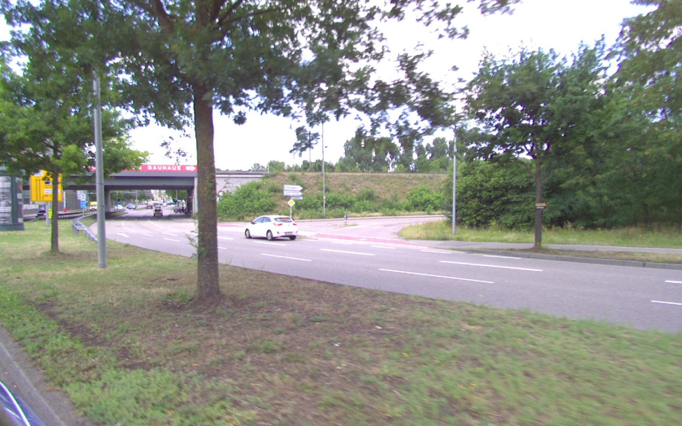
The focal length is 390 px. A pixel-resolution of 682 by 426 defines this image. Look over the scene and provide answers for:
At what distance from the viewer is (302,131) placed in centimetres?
397

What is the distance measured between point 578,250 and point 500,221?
10.7 meters

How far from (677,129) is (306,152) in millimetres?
21096

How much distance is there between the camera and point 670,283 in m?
9.83

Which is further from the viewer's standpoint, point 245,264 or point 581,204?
point 581,204

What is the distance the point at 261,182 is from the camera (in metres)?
58.9

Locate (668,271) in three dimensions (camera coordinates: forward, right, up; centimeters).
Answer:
(1223, 987, -171)

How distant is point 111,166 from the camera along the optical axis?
12507mm

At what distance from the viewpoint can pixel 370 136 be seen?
6.42 meters

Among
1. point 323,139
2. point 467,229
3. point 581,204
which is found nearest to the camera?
point 323,139

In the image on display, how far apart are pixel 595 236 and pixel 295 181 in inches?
1632

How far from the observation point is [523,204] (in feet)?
85.3

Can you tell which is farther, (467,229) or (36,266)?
(467,229)

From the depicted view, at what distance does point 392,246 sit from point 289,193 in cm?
3375

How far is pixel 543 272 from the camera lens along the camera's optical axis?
1157 centimetres

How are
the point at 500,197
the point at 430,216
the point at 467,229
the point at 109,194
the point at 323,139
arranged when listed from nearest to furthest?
1. the point at 323,139
2. the point at 500,197
3. the point at 467,229
4. the point at 430,216
5. the point at 109,194

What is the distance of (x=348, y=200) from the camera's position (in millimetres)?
53734

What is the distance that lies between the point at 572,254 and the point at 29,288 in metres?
17.0

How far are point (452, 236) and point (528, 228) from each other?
4.83m

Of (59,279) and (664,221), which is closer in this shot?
(59,279)

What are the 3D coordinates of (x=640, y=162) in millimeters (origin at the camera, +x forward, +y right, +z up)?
(20588, 15296, 2528)

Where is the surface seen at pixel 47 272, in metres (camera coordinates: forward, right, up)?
(9.73, -7.56, -1.49)

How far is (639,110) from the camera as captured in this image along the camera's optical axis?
13.7 metres
